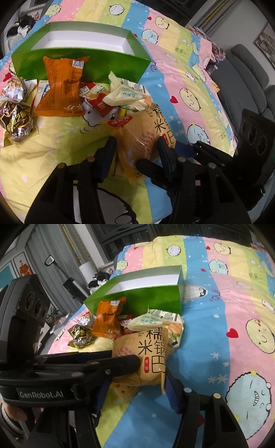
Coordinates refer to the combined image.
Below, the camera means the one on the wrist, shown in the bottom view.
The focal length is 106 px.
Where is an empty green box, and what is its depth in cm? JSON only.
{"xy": [142, 300], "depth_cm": 20.5}
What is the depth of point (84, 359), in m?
0.128
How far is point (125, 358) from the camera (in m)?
0.098
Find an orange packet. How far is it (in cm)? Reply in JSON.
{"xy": [108, 317], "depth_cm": 20.2}
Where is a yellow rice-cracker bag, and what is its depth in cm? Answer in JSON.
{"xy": [148, 355], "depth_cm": 10.8}
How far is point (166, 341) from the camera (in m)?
0.129
